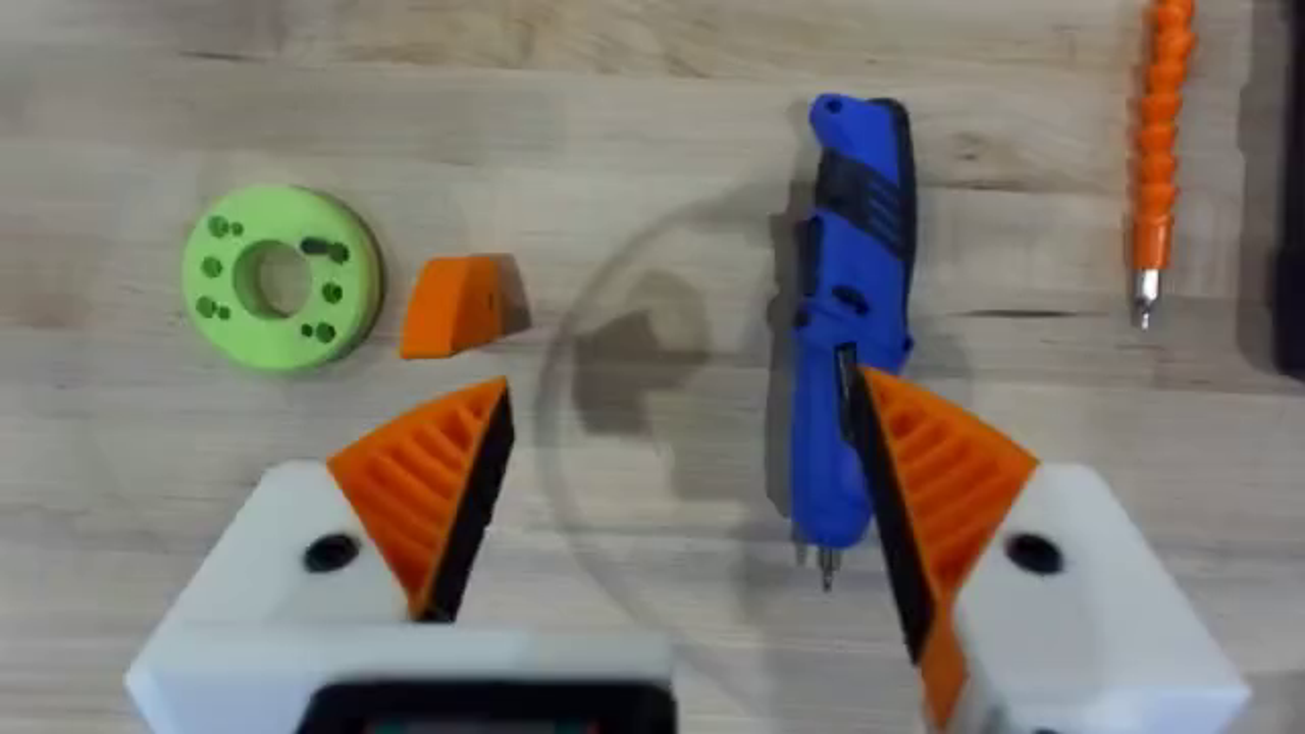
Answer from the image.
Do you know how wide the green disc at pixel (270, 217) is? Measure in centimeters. Approximately 9.1 cm
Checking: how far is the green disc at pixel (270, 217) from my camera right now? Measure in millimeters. Approximately 349 mm
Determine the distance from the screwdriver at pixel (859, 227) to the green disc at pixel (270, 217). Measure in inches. Approximately 10.7 in
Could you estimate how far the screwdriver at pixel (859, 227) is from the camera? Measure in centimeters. Approximately 32.8 cm
